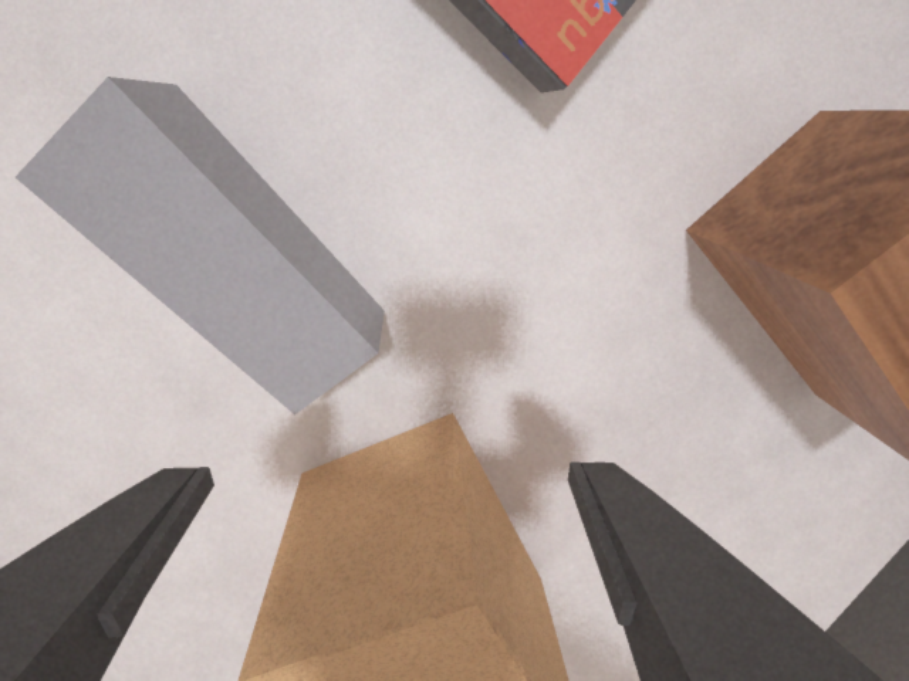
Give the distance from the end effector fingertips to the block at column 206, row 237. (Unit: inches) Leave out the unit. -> 3.3
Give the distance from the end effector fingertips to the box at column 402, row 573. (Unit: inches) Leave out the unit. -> 2.5
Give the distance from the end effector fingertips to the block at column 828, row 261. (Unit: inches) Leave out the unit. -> 4.7
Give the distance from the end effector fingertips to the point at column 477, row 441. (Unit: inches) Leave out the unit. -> 4.7
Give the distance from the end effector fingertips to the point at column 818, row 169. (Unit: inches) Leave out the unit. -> 6.0
